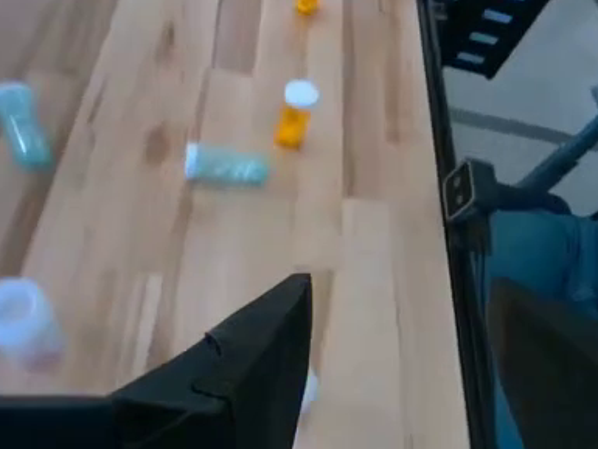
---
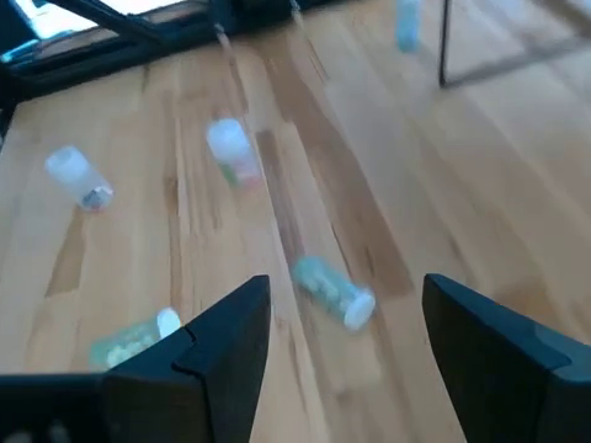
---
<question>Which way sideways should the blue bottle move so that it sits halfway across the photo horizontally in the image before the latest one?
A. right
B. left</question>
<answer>A</answer>
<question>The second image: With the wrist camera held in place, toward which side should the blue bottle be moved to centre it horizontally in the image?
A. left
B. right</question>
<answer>A</answer>
